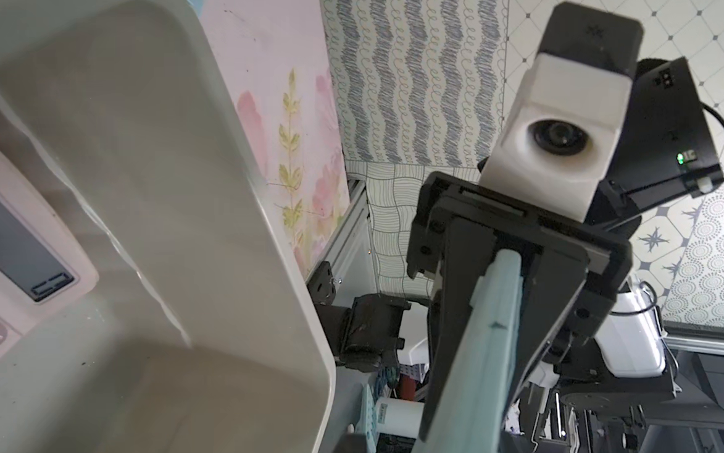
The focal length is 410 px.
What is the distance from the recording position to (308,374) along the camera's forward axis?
1.076ft

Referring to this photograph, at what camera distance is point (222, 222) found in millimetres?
235

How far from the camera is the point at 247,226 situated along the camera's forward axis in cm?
23.2

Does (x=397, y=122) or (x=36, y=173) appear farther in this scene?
(x=397, y=122)

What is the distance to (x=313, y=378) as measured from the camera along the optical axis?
32.9cm

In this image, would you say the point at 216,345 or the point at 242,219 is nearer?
the point at 242,219

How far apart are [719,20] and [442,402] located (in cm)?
68.6

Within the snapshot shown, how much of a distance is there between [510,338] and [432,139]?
25.78 inches

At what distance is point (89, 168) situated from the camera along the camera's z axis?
23.6 centimetres

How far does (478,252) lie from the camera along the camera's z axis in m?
0.169

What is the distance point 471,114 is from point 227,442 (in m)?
0.560

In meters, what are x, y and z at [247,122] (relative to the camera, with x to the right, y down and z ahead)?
(-0.115, -0.102, 0.458)

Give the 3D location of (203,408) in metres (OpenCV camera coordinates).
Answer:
(-0.116, 0.129, 0.340)

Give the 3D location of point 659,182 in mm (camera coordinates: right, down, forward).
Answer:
(165, -23, 208)

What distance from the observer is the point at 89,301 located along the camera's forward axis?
30.8 cm

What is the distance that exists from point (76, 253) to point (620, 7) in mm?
653

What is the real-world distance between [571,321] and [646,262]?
0.674 meters

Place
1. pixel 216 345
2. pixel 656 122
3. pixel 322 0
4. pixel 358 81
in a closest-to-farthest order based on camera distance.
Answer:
1. pixel 656 122
2. pixel 216 345
3. pixel 322 0
4. pixel 358 81

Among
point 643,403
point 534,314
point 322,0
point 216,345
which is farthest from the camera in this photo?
point 322,0

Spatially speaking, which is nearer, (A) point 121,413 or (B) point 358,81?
(A) point 121,413

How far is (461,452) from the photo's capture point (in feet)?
0.242

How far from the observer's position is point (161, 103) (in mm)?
192

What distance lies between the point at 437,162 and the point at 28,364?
608mm
